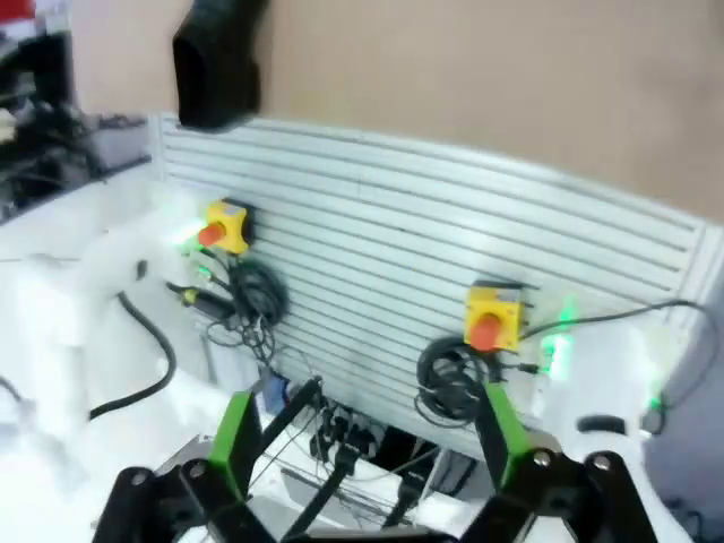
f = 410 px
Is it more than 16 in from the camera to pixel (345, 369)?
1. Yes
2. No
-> 1. Yes
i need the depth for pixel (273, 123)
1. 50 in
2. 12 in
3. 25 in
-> 3. 25 in
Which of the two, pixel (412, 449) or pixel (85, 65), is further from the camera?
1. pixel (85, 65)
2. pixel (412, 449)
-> 2. pixel (412, 449)
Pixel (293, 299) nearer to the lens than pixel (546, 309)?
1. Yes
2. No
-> 2. No
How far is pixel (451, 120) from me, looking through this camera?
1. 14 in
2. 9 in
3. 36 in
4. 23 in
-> 1. 14 in
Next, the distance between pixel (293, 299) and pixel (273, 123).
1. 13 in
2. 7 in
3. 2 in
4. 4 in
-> 1. 13 in
